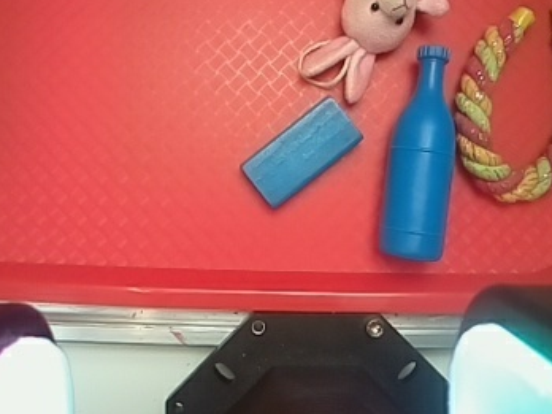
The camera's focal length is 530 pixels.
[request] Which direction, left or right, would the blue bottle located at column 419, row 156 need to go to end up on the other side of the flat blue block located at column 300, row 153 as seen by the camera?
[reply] left
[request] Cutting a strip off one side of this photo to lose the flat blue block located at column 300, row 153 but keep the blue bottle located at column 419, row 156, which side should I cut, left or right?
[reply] left
